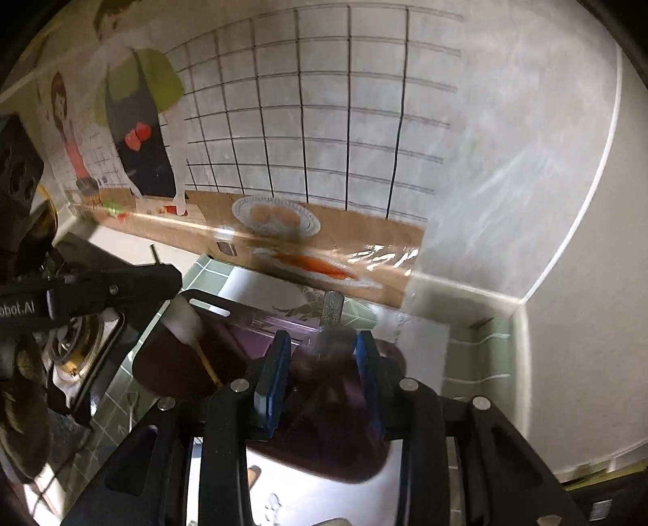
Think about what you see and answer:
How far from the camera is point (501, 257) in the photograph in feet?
0.671

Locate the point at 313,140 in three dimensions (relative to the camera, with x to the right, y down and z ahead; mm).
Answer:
(-9, -117, 194)

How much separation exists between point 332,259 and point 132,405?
31.4 centimetres

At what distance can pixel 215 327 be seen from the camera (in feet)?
0.569

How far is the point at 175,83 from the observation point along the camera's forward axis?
17.4 cm

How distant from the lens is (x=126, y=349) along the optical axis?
0.256 meters

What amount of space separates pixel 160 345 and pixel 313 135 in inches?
8.44

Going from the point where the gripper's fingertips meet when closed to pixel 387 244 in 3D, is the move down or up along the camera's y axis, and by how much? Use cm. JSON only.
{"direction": "up", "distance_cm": 6.7}

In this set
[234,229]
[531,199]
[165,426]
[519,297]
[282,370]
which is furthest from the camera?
[234,229]

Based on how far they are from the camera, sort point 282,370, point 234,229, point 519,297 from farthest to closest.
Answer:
1. point 234,229
2. point 519,297
3. point 282,370

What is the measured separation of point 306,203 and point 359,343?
0.568 ft

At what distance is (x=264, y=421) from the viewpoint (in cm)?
6.8

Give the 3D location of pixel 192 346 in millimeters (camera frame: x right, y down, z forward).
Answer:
(-98, 54, 163)

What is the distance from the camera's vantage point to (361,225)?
0.245 metres

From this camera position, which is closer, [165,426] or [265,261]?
[165,426]

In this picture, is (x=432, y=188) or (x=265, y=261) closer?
(x=432, y=188)

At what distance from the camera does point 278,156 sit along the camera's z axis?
21.8cm

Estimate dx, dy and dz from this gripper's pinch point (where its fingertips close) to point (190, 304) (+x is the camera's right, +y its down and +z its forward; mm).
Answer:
(-112, -12, 58)

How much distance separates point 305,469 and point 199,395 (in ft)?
0.279

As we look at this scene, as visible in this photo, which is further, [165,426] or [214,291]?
[214,291]

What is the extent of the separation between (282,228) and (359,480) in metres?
0.259

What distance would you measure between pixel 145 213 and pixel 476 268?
1.743ft

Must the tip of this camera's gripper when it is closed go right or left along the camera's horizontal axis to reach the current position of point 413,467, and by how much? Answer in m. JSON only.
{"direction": "right", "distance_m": 0.021}

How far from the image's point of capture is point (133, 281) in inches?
3.63

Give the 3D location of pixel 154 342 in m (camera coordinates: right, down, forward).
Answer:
(-0.135, 0.054, 0.161)

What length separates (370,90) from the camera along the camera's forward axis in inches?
5.77

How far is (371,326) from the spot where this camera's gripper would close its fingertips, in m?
0.165
